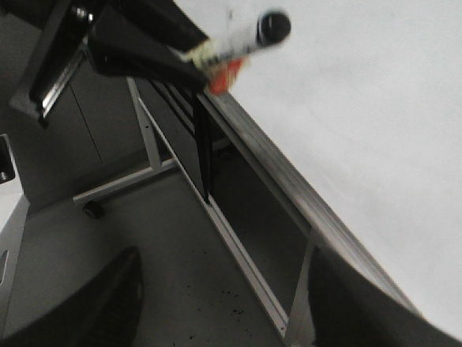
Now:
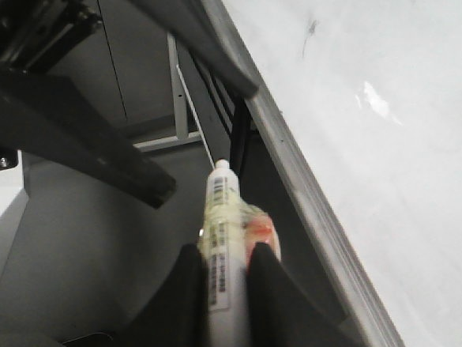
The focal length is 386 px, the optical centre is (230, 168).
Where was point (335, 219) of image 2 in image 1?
[271, 142]
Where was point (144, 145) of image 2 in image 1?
[123, 181]
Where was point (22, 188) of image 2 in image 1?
[22, 194]
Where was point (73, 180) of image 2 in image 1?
[59, 229]
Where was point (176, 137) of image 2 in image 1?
[151, 167]
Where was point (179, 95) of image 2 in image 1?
[146, 126]
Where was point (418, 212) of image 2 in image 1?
[322, 115]
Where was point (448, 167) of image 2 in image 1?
[334, 78]
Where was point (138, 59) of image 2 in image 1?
[102, 101]
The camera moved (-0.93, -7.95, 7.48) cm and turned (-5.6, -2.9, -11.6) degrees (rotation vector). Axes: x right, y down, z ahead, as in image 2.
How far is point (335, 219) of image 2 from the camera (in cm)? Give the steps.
In image 1: (271, 142)
Lens distortion: small
Corrected for the turn = (271, 142) rotated by (5.6, 2.9, 11.6) degrees = (300, 115)
Disparity in y = 115 - 219 = -104 px
Pixels from centre = 115 - 168 = -53 px
Depth = (focal length * move down - pixels from centre * move ahead) / disparity = (386 * (-7.95) - (-53) * 7.48) / (-104) = (-3068.7 - (-396.44)) / (-104) = -2672.26 / (-104) = 25.7 cm
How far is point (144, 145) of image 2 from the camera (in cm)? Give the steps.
In image 1: (123, 181)
Lens distortion: small
Corrected for the turn = (123, 181) rotated by (5.6, 2.9, 11.6) degrees = (147, 124)
Disparity in y = 124 - 145 = -21 px
Pixels from centre = 124 - 168 = -44 px
Depth = (focal length * move down - pixels from centre * move ahead) / disparity = (386 * (-7.95) - (-44) * 7.48) / (-21) = (-3068.7 - (-329.12)) / (-21) = -2739.58 / (-21) = 130.5 cm
